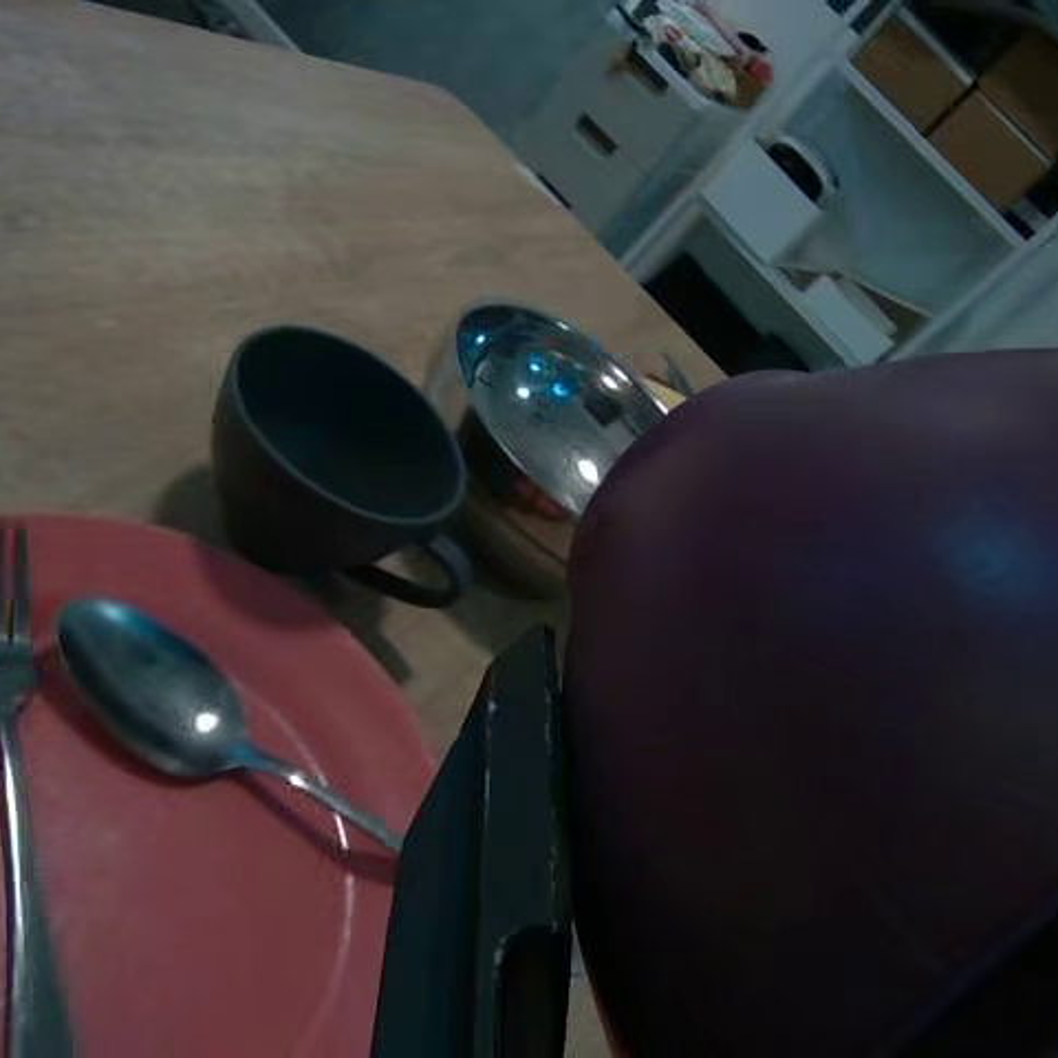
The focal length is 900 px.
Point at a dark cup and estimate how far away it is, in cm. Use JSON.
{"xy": [294, 483], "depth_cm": 29.1}
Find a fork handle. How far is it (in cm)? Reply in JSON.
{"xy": [38, 1019], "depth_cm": 20.6}
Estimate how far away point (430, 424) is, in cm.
36.7
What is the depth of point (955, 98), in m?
1.510
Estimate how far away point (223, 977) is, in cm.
23.9
